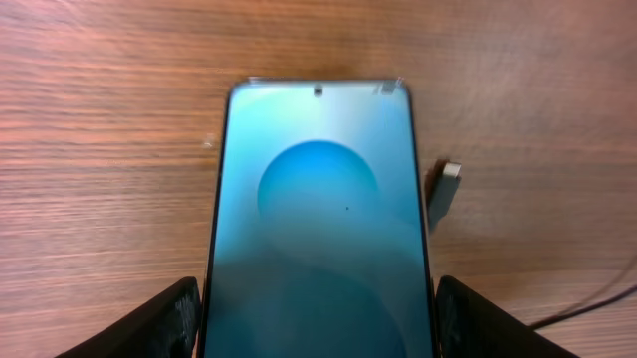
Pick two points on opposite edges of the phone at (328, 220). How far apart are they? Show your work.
Physical size ≈ 5.8 cm
Edge pixels: (215, 212), (429, 228)
Size in the image = √((429 - 215)² + (228 - 212)²) = 215 px
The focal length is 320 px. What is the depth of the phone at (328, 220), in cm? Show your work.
Depth = focal length × physical size / size in the image = 320 × 5.8 / 215 = 8.6 cm
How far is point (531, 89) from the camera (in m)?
0.154
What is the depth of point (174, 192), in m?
0.146
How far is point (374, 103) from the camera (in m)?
0.090
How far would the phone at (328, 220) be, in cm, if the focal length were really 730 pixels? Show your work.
Depth = focal length × physical size / size in the image = 730 × 5.8 / 215 = 19.7 cm
